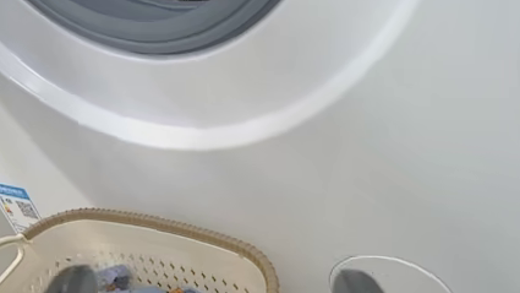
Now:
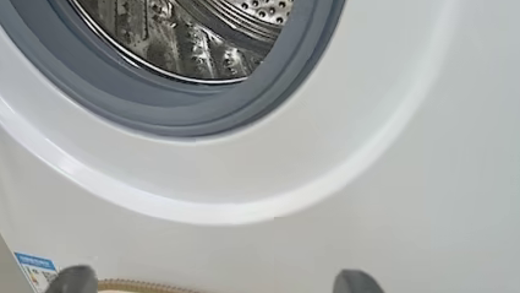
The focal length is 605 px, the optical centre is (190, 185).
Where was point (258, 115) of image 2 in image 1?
[240, 29]
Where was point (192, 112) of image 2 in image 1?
[169, 27]
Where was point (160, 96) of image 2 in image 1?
[136, 10]
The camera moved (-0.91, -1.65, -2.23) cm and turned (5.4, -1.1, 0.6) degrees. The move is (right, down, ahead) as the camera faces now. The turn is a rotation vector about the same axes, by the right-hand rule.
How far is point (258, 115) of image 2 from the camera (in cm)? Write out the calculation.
In image 1: (240, 29)
Lens distortion: small
With the camera's turn undone = (240, 29) rotated by (-5.4, 1.1, -0.6) degrees = (249, 88)
Disparity in y = 88 - 115 = -27 px
Pixels from centre = 88 - 185 = -97 px
Depth = (focal length × move down - pixels from centre × move ahead) / disparity = (605 × (-1.65) - (-97) × (-2.23)) / (-27) = (-998.25 - 216.31) / (-27) = -1214.56 / (-27) = 45.0 cm
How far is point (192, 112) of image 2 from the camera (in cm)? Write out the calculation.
In image 1: (169, 27)
Lens distortion: small
With the camera's turn undone = (169, 27) rotated by (-5.4, 1.1, -0.6) degrees = (180, 87)
Disparity in y = 87 - 112 = -25 px
Pixels from centre = 87 - 185 = -98 px
Depth = (focal length × move down - pixels from centre × move ahead) / disparity = (605 × (-1.65) - (-98) × (-2.23)) / (-25) = (-998.25 - 218.54) / (-25) = -1216.79 / (-25) = 48.7 cm
